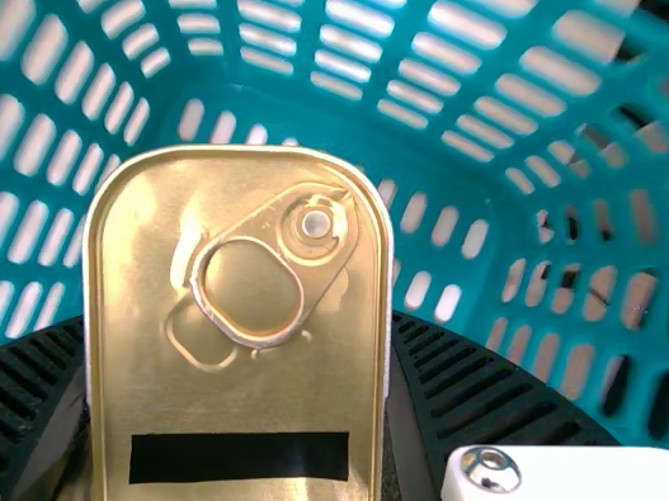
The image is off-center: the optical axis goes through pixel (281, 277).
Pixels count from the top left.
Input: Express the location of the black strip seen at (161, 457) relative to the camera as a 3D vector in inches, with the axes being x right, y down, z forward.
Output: [-0.9, 1.3, 3.7]
